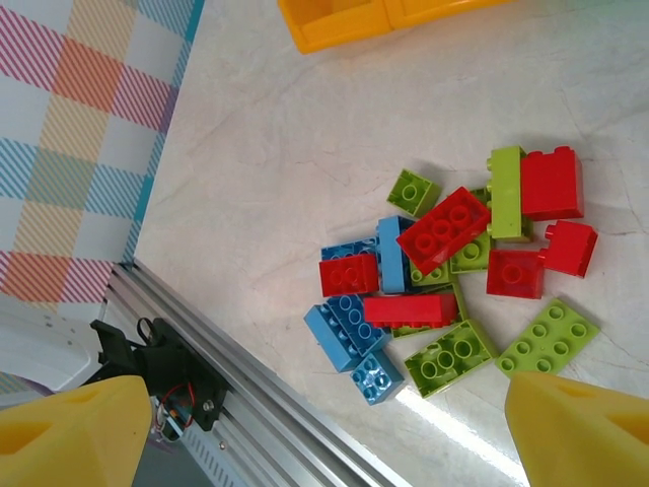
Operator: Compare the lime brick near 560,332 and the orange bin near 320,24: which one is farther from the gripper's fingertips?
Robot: The orange bin.
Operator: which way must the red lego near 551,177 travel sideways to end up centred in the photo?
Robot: Left.
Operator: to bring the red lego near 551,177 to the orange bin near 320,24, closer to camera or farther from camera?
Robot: Farther.
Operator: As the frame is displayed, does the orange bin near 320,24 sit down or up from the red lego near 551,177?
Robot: Up.
